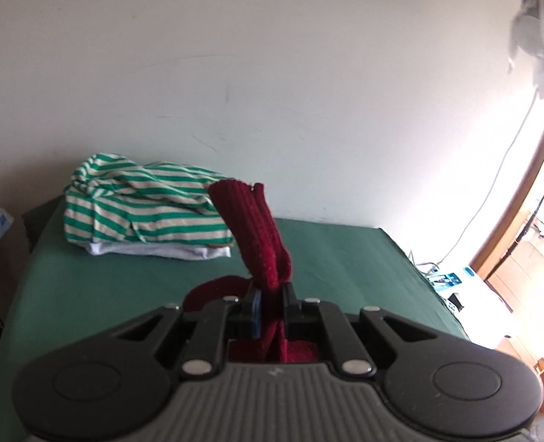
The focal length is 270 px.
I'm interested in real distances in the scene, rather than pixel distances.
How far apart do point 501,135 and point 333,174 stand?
72.2cm

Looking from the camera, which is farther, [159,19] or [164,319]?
[159,19]

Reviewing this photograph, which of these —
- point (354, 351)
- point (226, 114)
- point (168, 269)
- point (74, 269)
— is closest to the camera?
point (354, 351)

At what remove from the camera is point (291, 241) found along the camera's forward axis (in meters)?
0.515

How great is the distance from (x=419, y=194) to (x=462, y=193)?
248 mm

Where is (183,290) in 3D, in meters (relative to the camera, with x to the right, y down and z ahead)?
(-0.114, 0.090, 0.332)

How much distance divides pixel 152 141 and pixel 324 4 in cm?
36.9

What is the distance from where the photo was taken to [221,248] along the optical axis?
0.382 meters

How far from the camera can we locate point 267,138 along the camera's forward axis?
0.467 m

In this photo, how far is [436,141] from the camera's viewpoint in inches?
23.43

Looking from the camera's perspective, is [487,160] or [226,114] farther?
[487,160]

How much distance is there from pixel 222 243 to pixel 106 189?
0.560 ft

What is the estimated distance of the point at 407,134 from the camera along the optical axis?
55.4 cm

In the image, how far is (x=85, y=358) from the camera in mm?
53

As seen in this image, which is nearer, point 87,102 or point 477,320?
point 87,102

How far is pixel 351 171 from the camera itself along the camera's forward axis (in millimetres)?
570

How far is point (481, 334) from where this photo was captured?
0.648 metres

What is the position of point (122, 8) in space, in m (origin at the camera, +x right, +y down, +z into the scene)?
(-0.219, -0.305, 0.257)

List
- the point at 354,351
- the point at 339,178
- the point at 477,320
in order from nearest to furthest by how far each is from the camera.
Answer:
1. the point at 354,351
2. the point at 339,178
3. the point at 477,320

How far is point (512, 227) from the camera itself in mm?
1020

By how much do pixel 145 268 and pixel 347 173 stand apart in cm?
44.1

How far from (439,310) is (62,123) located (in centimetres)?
79.5

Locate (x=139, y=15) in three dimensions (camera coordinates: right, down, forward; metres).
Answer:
(-0.196, -0.296, 0.274)
